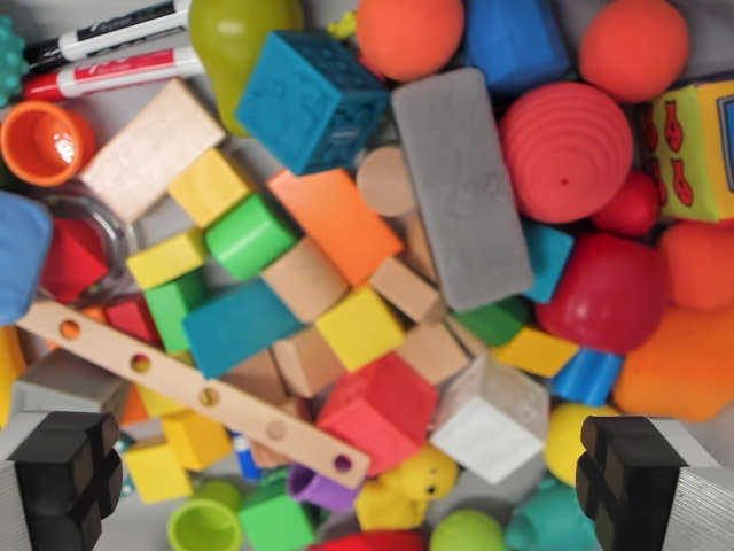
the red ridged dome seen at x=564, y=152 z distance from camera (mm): 322
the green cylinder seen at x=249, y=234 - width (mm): 48
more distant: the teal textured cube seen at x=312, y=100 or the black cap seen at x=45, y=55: black cap
